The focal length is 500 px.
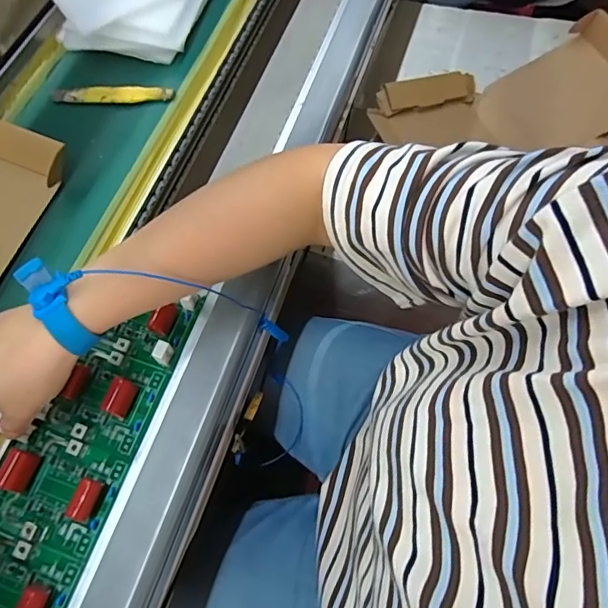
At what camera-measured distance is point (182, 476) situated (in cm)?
37.4

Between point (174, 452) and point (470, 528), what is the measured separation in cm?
21.5

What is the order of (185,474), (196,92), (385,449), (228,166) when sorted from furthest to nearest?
(228,166), (196,92), (185,474), (385,449)

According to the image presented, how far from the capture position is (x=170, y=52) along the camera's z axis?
20.29 inches

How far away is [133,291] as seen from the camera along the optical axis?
31.9cm

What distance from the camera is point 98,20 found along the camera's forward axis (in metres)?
0.495

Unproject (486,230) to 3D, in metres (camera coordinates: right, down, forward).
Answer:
(0.097, -0.040, 0.271)

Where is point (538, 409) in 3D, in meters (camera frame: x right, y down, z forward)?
(0.108, 0.048, 0.240)

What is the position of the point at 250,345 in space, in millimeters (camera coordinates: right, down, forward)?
(-48, 36, 443)

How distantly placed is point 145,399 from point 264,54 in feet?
1.749

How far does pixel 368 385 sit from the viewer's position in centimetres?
55.7

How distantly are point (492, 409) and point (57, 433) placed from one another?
32.5cm

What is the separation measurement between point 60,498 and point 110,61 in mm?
441

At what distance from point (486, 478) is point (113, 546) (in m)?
0.254

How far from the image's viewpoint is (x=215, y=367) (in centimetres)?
41.5

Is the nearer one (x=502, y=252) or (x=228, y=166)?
(x=502, y=252)

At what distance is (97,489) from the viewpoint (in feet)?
1.191

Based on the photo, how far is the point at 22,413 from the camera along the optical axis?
330 mm

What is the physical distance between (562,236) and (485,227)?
4.6 centimetres

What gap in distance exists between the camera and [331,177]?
33.4cm

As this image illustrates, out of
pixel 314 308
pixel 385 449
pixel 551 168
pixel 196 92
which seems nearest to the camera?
pixel 551 168

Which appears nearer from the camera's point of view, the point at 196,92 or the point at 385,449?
the point at 385,449

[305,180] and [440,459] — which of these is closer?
[440,459]
